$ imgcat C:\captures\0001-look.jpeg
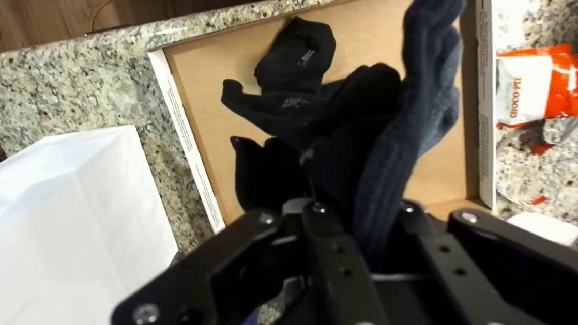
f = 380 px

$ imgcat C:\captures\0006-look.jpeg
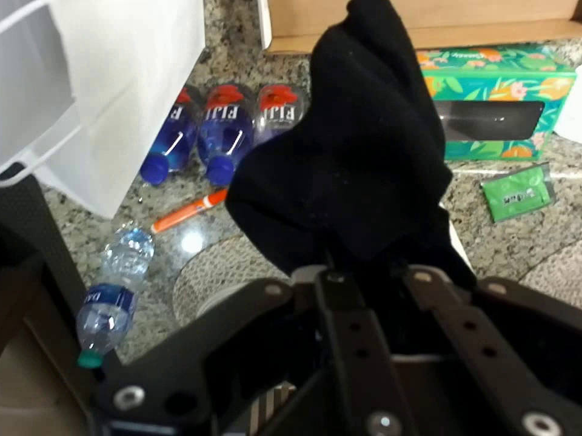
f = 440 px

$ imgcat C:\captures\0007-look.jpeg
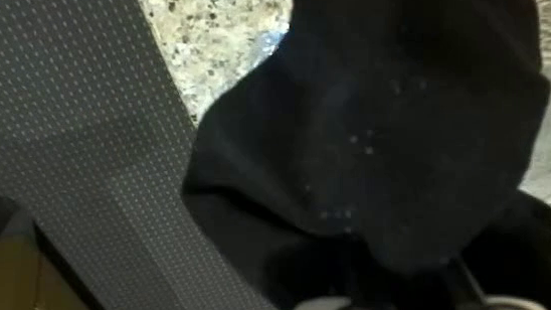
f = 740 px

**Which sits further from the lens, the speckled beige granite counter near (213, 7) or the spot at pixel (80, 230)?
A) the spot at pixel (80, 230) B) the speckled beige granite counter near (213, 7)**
A) the spot at pixel (80, 230)

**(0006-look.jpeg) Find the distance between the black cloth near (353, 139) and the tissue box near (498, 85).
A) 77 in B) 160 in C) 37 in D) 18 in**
D) 18 in

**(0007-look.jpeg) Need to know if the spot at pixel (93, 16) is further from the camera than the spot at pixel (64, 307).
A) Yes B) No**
B) No

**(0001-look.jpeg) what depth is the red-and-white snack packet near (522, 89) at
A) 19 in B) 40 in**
A) 19 in

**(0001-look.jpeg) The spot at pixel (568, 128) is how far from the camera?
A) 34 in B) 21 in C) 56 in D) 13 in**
B) 21 in

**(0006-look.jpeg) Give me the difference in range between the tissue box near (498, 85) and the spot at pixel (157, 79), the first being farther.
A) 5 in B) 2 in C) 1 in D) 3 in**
A) 5 in

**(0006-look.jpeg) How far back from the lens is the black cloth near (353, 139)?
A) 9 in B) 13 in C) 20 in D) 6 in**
D) 6 in

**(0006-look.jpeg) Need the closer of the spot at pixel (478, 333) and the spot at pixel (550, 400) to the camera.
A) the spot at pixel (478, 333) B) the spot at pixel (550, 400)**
B) the spot at pixel (550, 400)

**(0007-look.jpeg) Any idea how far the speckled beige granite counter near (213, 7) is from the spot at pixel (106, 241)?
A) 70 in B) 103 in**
A) 70 in

